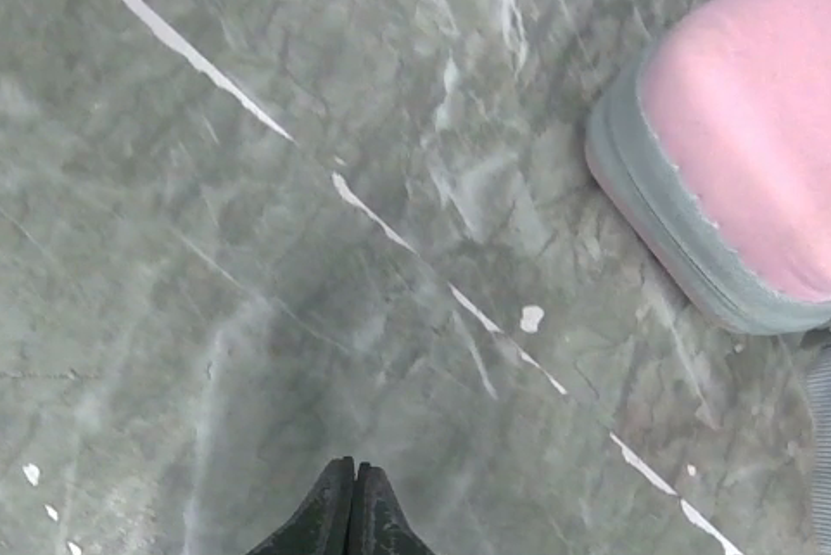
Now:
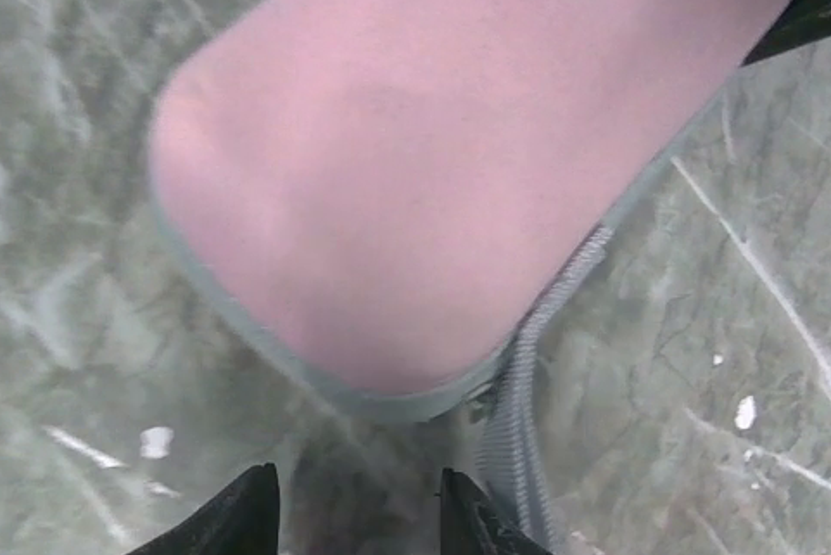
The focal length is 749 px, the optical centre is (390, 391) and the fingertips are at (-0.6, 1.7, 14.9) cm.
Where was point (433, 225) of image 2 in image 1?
out of view
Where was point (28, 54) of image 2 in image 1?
out of view
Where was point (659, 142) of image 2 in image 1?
out of view
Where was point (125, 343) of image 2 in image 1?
[522, 231]
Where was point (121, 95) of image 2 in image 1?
[556, 32]
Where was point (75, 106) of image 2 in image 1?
[519, 31]
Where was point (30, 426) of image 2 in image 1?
[437, 282]
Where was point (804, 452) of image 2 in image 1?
out of view
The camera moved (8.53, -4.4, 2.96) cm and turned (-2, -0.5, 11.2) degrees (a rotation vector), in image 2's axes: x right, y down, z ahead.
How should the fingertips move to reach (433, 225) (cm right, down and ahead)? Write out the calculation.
Same point in image 1: out of view, so can't triangulate
Estimated depth ≈ 12.2 cm
Right of the camera = (x - centre x) · depth / focal length = (433 - 390) · 12.2 / 749 = 0.7 cm
Down from the camera = (y - centre y) · depth / focal length = (225 - 391) · 12.2 / 749 = -2.7 cm
From the fingertips = (right, down, depth) - fingertips = (0.7, -2.7, 12.2) - (-0.6, 1.7, 14.9) = (1.3, -4.4, -2.7) cm
Between the fingers? no
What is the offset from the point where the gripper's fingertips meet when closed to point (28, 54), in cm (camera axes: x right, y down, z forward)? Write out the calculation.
Same point in image 1: out of view, so can't triangulate
Estimated depth ≈ 16.1 cm
Right of the camera = (x - centre x) · depth / focal length = (28 - 390) · 16.1 / 749 = -7.8 cm
Down from the camera = (y - centre y) · depth / focal length = (54 - 391) · 16.1 / 749 = -7.2 cm
From the fingertips = (right, down, depth) - fingertips = (-7.8, -7.2, 16.1) - (-0.6, 1.7, 14.9) = (-7.2, -8.9, 1.2) cm
Between the fingers? no
